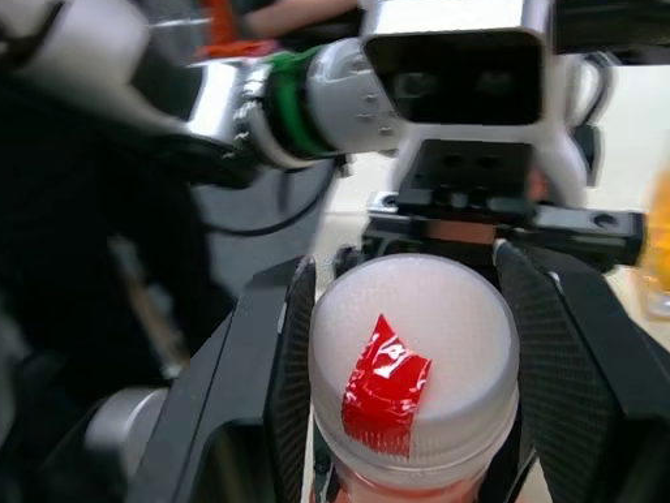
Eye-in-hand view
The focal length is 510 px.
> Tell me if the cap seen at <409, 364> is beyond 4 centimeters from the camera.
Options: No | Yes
Yes
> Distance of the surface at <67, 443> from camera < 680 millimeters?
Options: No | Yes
Yes
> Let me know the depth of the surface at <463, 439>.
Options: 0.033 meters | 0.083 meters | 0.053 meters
0.083 meters
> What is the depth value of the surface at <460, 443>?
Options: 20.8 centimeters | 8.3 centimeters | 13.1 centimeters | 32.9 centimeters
8.3 centimeters
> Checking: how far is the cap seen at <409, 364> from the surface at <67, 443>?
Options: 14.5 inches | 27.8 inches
14.5 inches
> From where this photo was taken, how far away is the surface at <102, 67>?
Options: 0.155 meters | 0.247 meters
0.247 meters
